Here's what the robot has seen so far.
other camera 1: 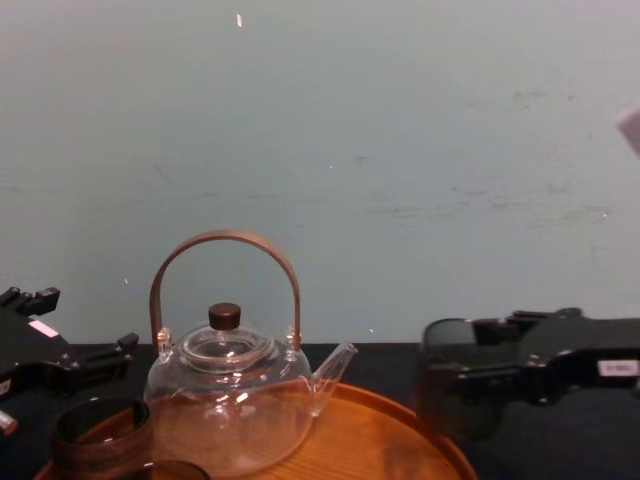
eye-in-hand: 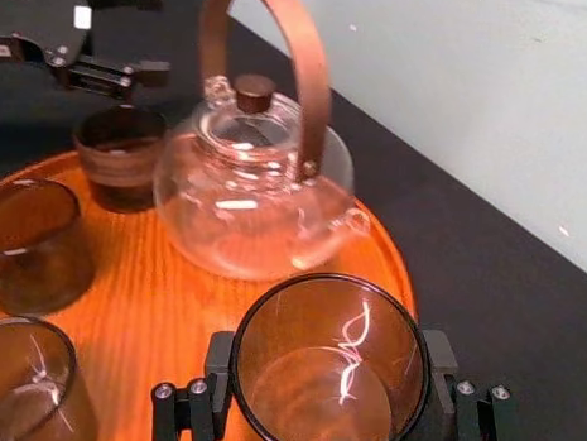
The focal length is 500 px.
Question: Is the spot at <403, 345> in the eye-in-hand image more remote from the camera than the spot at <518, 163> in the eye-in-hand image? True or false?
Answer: False

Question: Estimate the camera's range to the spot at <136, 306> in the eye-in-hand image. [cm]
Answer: The camera is 33.1 cm from the spot at <136, 306> in the eye-in-hand image.

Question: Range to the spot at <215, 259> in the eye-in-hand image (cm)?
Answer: About 33.6 cm from the camera.

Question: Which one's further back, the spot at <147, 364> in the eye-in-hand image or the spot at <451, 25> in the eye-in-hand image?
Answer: The spot at <451, 25> in the eye-in-hand image is further.

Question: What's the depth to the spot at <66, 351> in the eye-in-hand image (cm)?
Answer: 24.5 cm from the camera.

